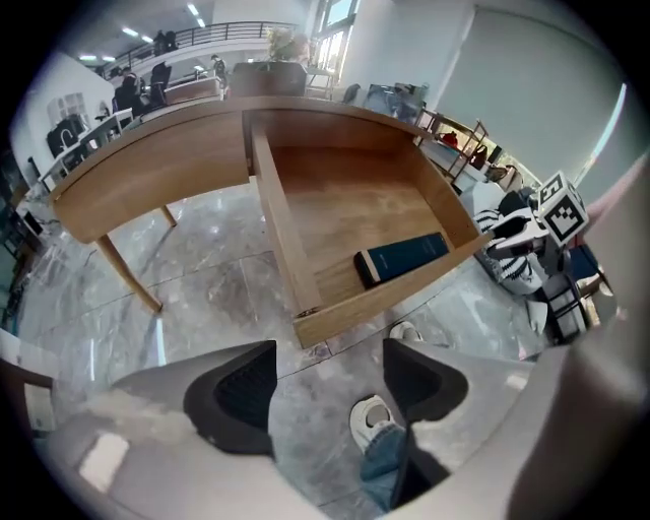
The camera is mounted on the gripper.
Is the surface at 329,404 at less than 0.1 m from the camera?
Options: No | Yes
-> No
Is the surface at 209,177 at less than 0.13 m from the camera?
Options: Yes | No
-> No
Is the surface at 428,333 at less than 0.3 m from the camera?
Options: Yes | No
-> No
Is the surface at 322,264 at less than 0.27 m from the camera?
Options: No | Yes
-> Yes
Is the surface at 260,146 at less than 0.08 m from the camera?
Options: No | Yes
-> No
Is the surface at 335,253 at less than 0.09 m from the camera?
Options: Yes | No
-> No
